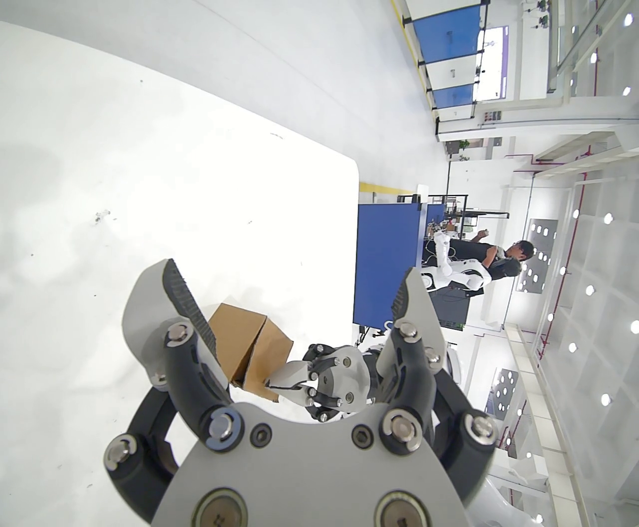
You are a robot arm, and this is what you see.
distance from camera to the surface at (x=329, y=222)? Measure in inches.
The surface at (x=329, y=222) appears at a camera distance of 22.1 in.
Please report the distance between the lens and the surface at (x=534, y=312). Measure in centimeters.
Measured from the camera, the surface at (x=534, y=312) is 596.6 cm away.
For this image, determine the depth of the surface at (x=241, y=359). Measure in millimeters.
The estimated depth of the surface at (x=241, y=359) from the camera is 257 mm.
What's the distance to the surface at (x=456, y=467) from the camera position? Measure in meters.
The surface at (x=456, y=467) appears at a camera distance of 0.061 m.
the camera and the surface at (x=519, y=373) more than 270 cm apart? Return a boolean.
true
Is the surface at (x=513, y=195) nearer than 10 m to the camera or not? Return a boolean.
true
